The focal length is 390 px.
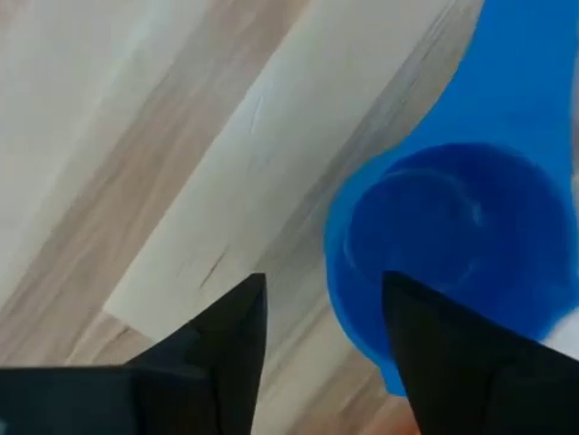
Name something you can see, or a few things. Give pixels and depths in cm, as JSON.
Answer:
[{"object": "blue measuring cup", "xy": [466, 242], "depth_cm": 15.8}]

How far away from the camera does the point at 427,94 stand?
159 mm

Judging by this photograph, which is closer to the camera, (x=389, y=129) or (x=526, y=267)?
(x=526, y=267)

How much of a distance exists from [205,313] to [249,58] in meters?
0.111

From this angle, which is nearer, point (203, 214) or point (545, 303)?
point (545, 303)

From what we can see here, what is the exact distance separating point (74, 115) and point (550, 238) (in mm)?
181

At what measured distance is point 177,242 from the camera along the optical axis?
166 mm

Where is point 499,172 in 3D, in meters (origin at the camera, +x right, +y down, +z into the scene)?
(0.072, -0.015, 0.133)

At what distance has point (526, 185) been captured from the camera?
129mm

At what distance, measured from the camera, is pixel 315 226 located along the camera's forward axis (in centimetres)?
16.7

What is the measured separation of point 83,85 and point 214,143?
2.17 inches

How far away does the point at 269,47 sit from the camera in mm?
153

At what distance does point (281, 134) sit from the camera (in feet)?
0.523

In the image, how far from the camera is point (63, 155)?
0.157 m

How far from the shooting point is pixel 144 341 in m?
0.173

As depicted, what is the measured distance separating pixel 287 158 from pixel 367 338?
0.077 m

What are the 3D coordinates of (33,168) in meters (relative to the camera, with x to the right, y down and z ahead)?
(-0.105, -0.020, 0.158)

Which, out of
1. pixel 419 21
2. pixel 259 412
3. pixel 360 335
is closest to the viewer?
pixel 360 335
